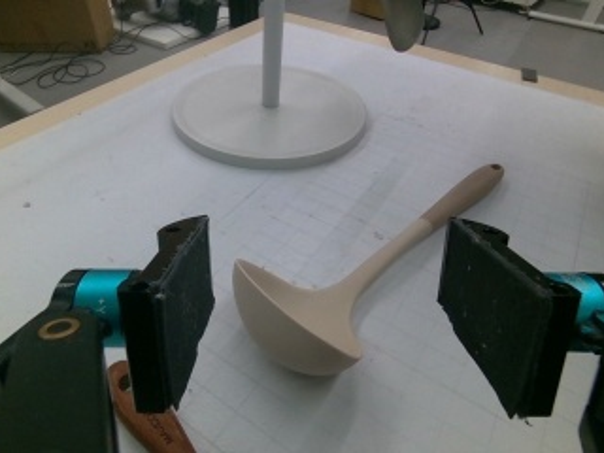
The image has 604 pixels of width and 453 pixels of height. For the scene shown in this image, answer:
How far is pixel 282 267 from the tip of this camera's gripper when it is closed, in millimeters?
182

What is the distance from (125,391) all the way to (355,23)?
9.240 feet

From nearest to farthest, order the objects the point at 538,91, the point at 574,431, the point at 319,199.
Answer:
1. the point at 574,431
2. the point at 319,199
3. the point at 538,91

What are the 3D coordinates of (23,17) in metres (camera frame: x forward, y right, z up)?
(1.871, -1.324, 0.993)

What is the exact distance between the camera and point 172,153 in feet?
1.260

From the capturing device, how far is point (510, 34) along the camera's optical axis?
266.3 cm

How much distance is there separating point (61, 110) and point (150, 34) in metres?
1.943

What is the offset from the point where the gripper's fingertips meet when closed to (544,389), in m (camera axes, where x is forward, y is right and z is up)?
(-0.046, 0.033, -0.020)

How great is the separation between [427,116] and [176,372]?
459mm

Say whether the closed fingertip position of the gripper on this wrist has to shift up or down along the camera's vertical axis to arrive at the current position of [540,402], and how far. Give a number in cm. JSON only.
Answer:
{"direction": "down", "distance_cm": 2.2}

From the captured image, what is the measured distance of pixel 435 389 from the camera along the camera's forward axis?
236mm

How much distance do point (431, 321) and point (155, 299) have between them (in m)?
0.233

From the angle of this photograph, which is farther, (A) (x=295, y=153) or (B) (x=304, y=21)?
(B) (x=304, y=21)

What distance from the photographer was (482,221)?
34.7cm

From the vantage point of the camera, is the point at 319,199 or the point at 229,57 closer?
the point at 319,199

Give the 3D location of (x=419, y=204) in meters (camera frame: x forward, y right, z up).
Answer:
(0.355, 0.101, 0.019)

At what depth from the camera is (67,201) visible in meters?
0.326

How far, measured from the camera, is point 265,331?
0.675 ft

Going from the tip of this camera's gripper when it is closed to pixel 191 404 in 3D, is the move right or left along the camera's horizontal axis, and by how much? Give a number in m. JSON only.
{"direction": "left", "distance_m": 0.066}

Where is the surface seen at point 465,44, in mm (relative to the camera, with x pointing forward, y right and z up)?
(2491, 984, 1100)

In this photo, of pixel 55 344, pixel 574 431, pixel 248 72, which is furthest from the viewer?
pixel 248 72

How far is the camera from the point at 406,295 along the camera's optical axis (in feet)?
0.930

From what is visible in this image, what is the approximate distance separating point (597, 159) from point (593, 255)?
0.162m

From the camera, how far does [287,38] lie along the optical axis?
24.55 inches

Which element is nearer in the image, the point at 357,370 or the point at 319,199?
the point at 357,370

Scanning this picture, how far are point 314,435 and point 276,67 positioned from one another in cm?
33.2

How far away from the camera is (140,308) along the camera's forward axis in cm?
6.9
